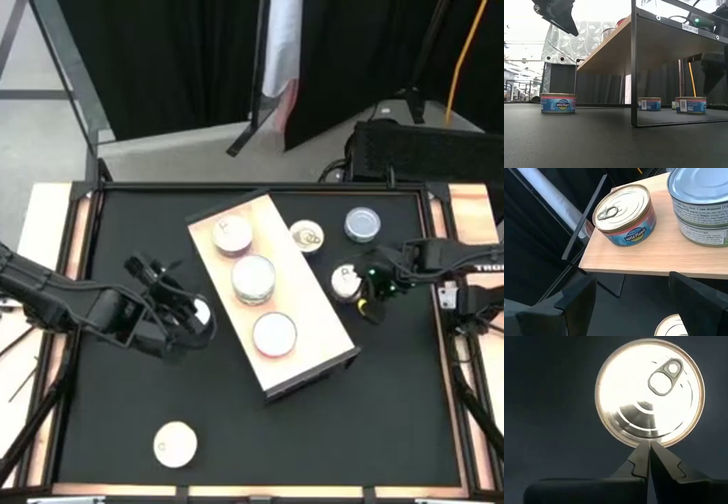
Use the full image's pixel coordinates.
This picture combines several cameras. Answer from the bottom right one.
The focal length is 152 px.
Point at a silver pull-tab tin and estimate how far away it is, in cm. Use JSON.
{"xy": [649, 391], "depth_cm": 12.0}
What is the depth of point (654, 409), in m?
0.120
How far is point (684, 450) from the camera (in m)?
0.163
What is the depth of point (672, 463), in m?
0.071
